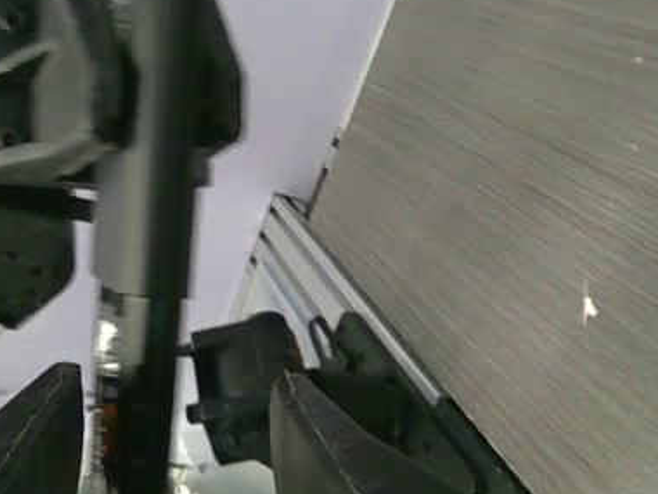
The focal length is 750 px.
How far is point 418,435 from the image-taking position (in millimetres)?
496

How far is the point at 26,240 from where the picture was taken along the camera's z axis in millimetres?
295

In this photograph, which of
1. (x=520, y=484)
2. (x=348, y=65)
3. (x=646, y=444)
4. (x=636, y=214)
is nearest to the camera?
(x=646, y=444)

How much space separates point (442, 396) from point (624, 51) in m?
0.224

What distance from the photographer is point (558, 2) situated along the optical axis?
476 mm

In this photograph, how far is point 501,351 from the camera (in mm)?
462

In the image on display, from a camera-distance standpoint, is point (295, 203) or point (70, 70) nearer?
point (70, 70)

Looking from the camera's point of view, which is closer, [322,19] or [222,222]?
[322,19]

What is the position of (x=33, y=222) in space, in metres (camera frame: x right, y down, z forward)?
(-0.120, -0.010, 0.289)

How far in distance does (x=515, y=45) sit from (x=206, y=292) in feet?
1.431

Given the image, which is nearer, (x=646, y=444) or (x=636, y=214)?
(x=646, y=444)

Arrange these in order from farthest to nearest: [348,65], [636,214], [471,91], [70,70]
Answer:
[348,65]
[471,91]
[636,214]
[70,70]

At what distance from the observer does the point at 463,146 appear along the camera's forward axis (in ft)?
1.737

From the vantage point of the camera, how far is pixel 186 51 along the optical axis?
120 mm

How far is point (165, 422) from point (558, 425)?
0.330 metres

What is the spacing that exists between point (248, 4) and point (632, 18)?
357 mm

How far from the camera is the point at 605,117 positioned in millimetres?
430

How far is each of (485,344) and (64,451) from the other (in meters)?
0.378

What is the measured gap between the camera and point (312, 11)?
704mm

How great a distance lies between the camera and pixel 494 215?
0.489 metres

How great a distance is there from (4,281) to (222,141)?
0.216 meters

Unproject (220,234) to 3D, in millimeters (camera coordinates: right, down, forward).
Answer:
(-117, -13, 789)

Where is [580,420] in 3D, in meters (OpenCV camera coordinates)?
(0.125, 0.089, 0.402)
